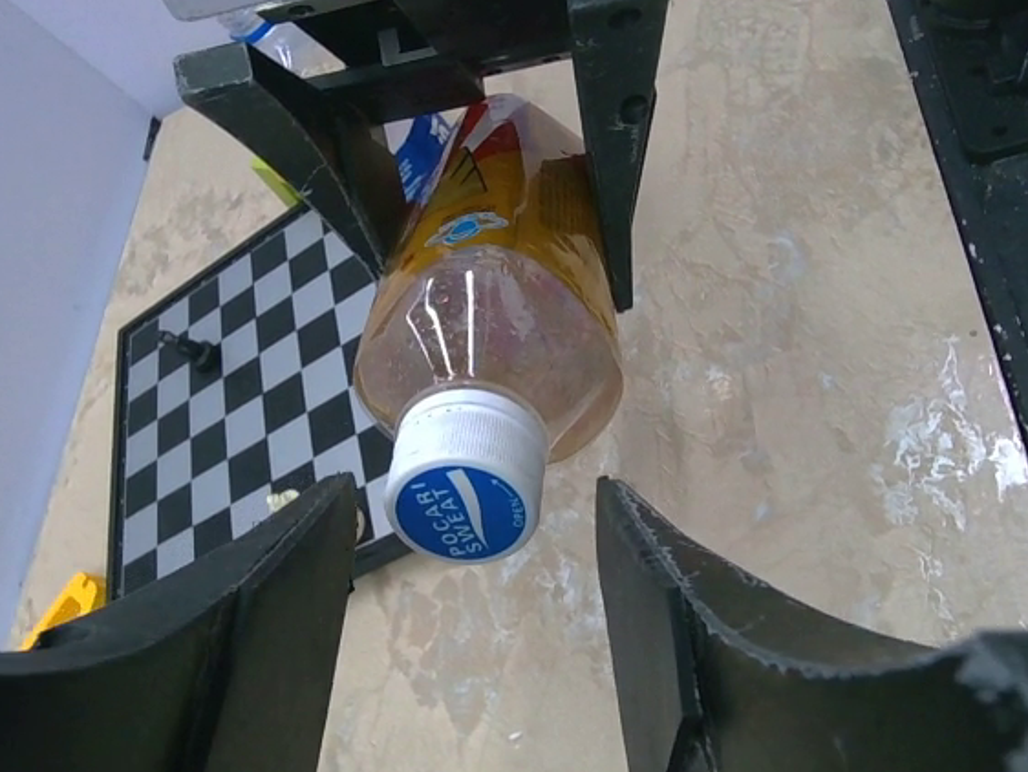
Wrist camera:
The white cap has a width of three centimetres.
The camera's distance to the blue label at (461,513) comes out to thirteen centimetres.
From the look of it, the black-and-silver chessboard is fifty centimetres from the camera.
